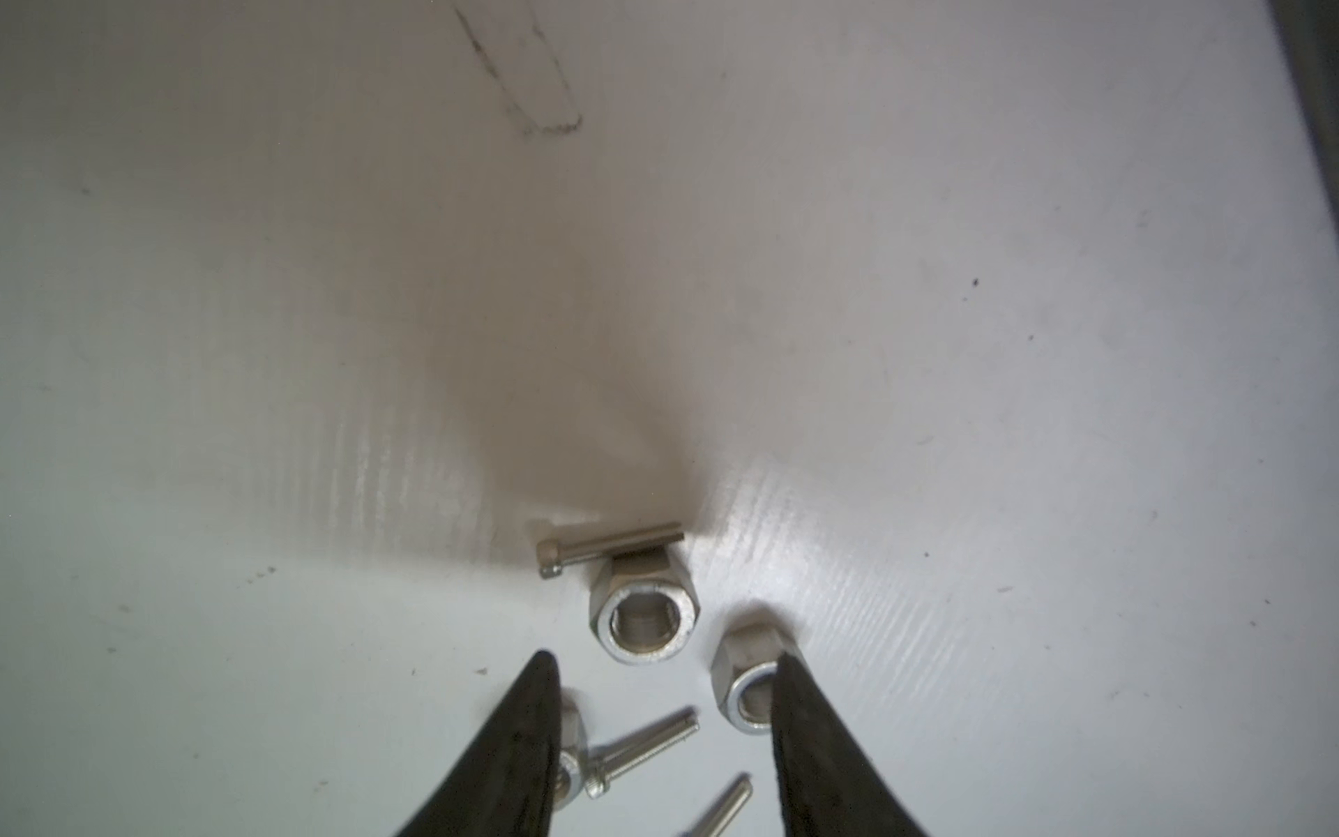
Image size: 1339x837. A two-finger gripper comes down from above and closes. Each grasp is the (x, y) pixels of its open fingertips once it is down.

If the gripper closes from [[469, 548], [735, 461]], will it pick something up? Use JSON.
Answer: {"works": false, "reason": "misses"}

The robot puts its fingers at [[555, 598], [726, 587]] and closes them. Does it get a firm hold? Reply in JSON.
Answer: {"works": true}

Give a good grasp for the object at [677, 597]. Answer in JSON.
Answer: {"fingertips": [[544, 611], [736, 580]]}

